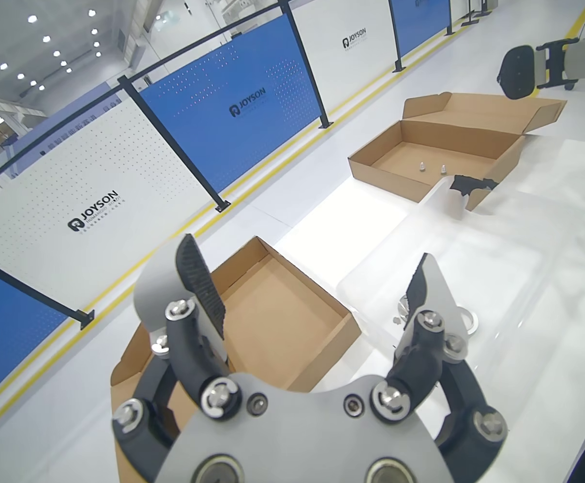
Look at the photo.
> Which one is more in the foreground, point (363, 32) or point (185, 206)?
point (185, 206)
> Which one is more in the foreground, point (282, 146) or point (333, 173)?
point (333, 173)
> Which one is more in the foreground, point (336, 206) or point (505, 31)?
point (336, 206)
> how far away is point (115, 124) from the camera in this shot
approximately 154 cm
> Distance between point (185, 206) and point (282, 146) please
approximately 115 cm
